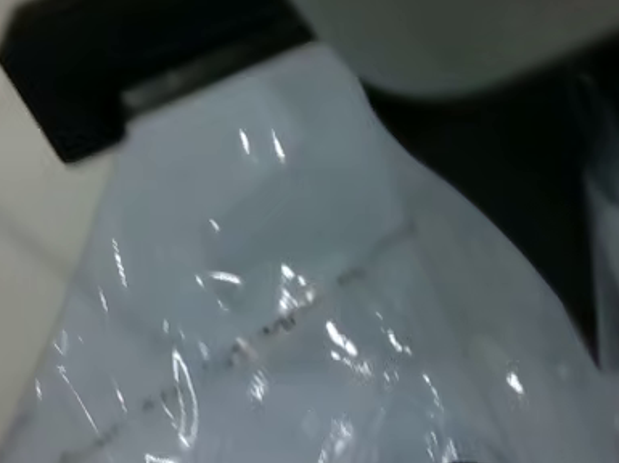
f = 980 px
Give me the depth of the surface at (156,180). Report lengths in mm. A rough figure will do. 335 mm
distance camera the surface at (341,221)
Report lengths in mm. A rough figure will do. 326 mm
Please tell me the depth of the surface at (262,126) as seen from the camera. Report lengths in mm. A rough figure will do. 338 mm
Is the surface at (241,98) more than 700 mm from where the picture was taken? no
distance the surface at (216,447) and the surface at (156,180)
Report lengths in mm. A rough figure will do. 93 mm
